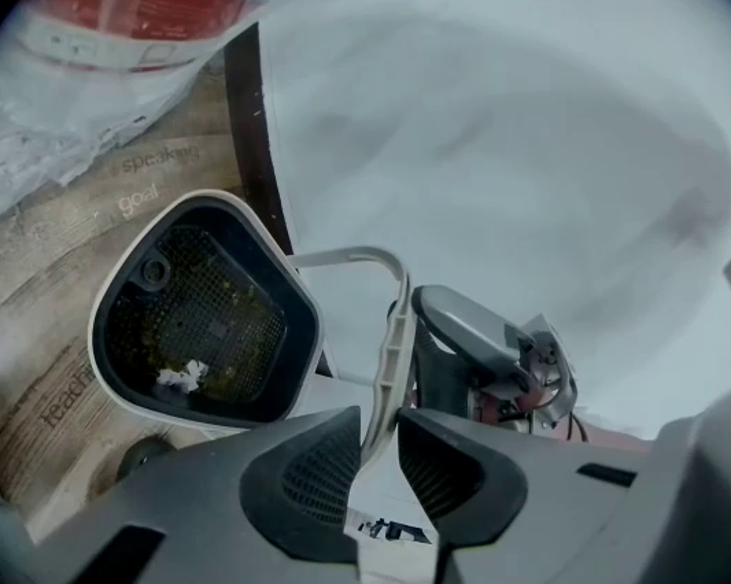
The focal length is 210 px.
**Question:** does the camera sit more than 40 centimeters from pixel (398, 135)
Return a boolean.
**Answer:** False

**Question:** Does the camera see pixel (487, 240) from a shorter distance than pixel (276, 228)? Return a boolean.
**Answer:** True

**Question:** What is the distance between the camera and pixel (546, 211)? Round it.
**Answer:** 21 centimeters.

